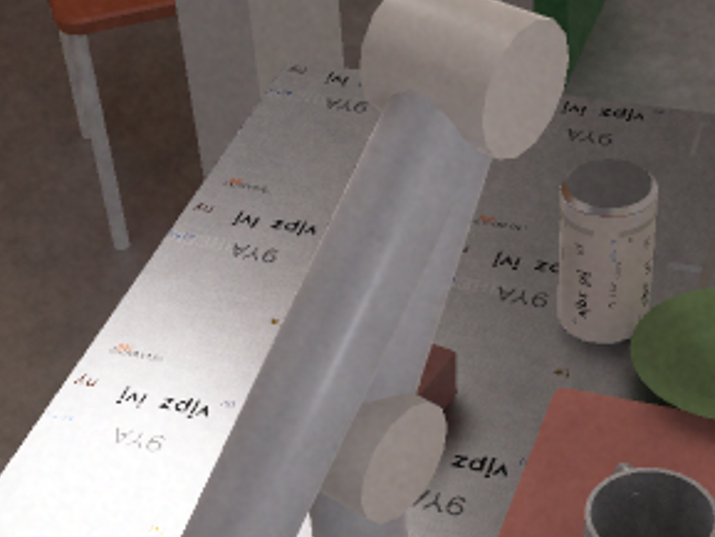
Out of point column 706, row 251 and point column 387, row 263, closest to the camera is point column 387, row 263.
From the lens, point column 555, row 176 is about 1.33 metres away.
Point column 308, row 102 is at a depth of 1.44 metres.
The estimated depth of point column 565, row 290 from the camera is 1.15 metres.
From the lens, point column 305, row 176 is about 1.35 metres away.
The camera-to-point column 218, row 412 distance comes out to 1.13 metres.
